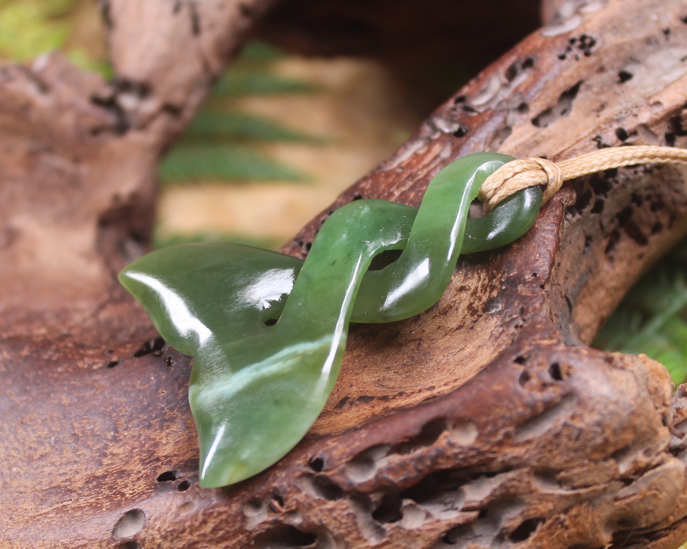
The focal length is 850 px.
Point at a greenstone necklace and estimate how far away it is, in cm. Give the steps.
Pixel: (308, 306)
Opposite edges: (191, 382), (539, 186)
Apparent size = √((539 - 191)² + (382 - 186)²) = 399 px
True size ≈ 4.9 cm
Distance from the camera = focal length × true size / apparent size = 850 × 4.9 / 399 = 10.4 cm
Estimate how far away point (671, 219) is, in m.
0.130
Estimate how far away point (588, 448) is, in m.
0.095
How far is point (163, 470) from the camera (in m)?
0.105
